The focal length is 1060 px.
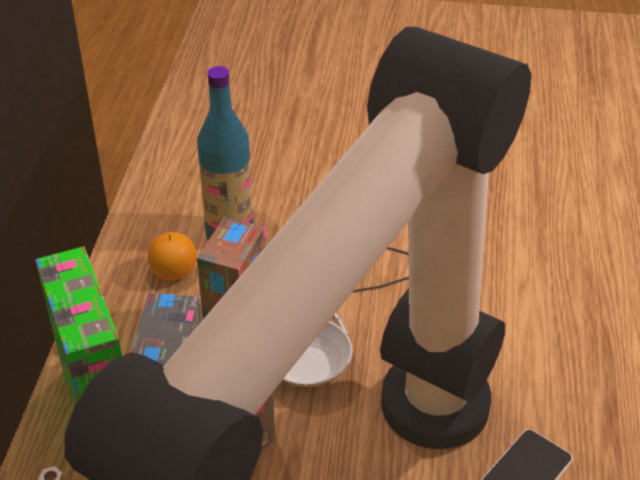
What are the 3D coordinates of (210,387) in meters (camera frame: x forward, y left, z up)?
(0.844, 0.088, -0.118)

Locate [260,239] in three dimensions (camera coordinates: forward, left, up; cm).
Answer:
(142.0, 8.0, 0.1)

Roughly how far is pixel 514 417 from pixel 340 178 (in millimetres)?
600

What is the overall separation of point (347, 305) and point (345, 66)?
0.628 m

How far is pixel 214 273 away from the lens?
138.8 centimetres

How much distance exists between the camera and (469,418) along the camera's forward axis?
1.357 metres

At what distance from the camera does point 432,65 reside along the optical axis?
38.32 inches

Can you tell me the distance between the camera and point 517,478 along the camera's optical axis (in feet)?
4.338

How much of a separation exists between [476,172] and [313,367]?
50.5cm

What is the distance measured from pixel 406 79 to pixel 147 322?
0.465 meters

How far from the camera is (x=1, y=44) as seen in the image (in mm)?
1972

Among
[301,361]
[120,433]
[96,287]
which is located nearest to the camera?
[120,433]

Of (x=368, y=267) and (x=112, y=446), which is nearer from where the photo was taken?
(x=112, y=446)

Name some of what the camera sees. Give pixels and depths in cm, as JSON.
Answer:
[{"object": "bottle", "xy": [223, 158], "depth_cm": 151.7}]

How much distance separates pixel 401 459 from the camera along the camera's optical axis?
53.23 inches

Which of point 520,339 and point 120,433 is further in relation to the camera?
point 520,339

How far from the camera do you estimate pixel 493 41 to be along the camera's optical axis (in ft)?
6.822

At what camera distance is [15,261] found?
214.0 cm
